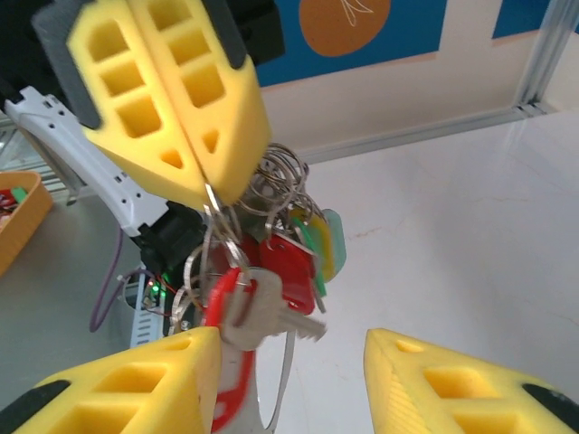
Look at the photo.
How far away from the viewer does the plain silver key seen at (268, 314) sit, in centimeters?

11.2 cm.

Measure the straight-line distance from the plain silver key seen at (268, 314) to the orange bin seen at (17, 213). (in centimeters)

70.3 cm.

I need the actual distance from the spot at (527, 352) to the spot at (137, 378), not the on-screen one. (in centimeters)

49.9 cm.

How far away does the orange bin seen at (17, 213) sit from the point where this was shot, in centimeters?

62.8 cm.

